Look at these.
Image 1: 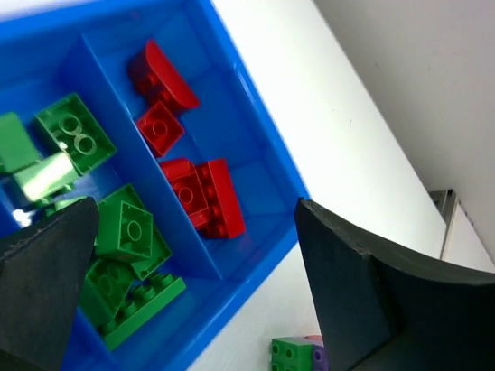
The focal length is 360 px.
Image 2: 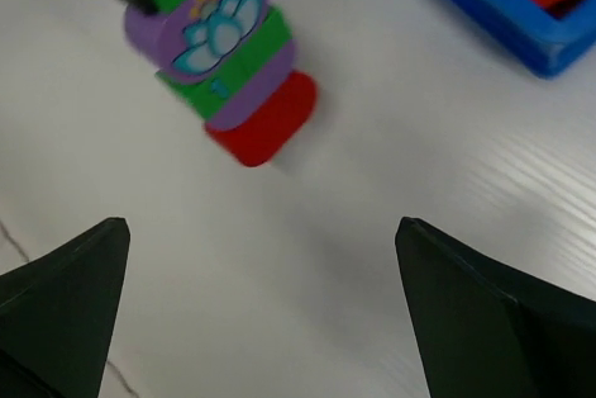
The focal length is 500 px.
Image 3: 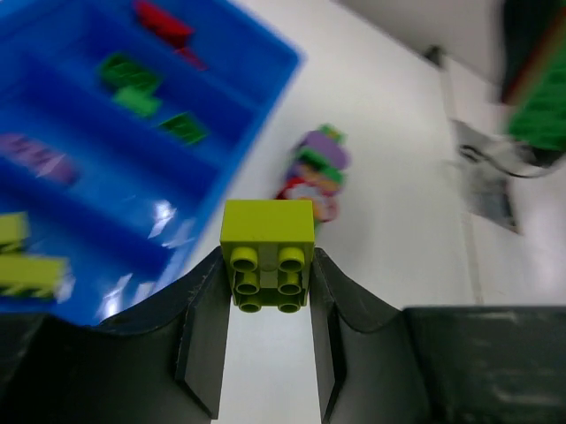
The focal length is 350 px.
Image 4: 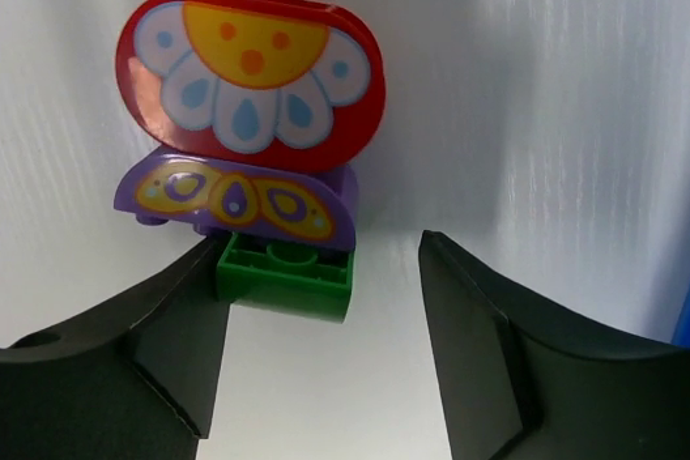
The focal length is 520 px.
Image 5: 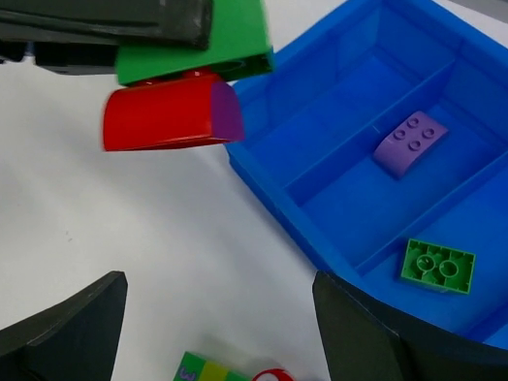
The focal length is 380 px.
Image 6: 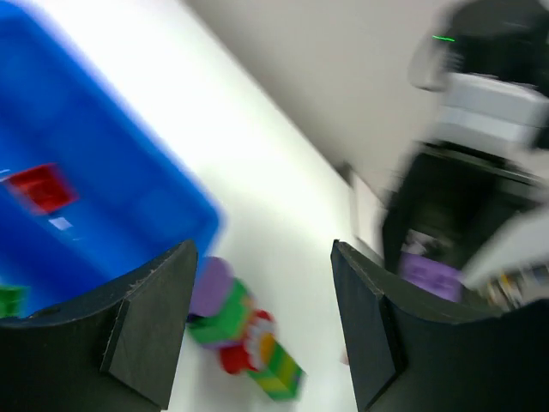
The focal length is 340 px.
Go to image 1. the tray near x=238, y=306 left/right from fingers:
2 cm to the right
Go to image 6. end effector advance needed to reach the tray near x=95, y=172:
11 cm
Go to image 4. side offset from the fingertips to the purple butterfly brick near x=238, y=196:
2 cm to the left
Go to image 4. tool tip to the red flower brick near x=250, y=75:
6 cm
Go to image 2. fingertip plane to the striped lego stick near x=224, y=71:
11 cm
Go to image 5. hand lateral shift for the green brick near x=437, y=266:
17 cm to the right
